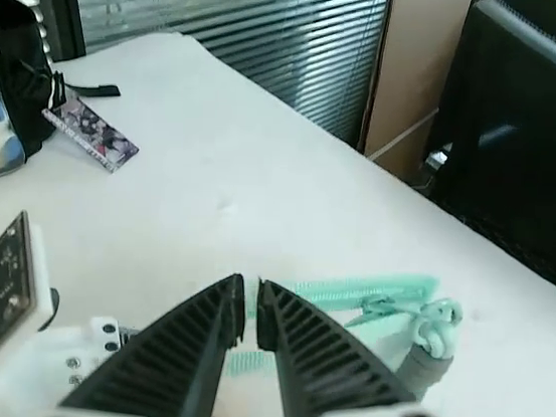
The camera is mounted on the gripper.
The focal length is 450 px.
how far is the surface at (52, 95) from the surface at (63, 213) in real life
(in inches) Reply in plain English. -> roughly 5.4 inches
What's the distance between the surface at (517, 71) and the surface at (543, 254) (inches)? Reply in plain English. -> Approximately 10.3 inches.
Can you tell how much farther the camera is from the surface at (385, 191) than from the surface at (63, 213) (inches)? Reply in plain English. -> My estimate is 3.3 inches.
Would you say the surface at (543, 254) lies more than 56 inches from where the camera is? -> nope
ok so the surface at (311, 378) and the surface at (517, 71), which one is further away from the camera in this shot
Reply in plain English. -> Farther: the surface at (517, 71)
